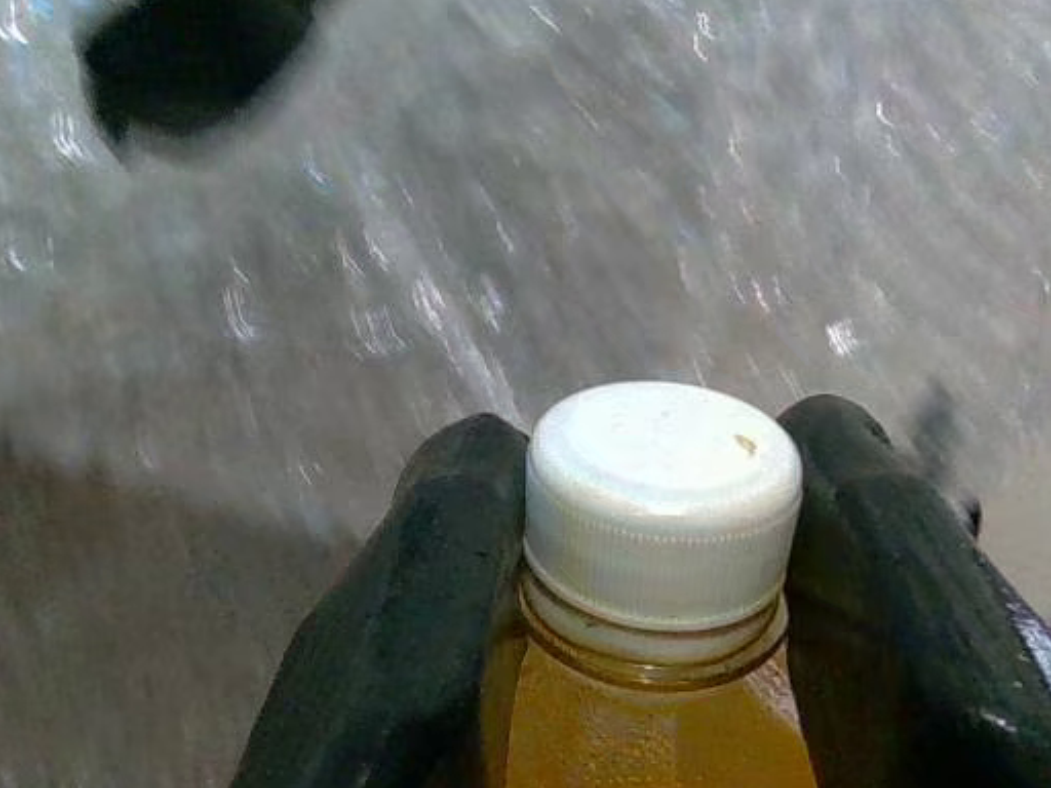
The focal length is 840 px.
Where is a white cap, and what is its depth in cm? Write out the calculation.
Pixel: (664, 485)
Edges: (526, 506), (797, 506)
Span in pixels = 797 - 526 = 271 px
Real span: about 2.5 cm
Depth = focal length * real span / span in pixels = 840 * 2.5 / 271 = 7.7 cm
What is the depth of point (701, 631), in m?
0.074
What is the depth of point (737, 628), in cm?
7.6
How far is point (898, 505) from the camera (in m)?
0.070
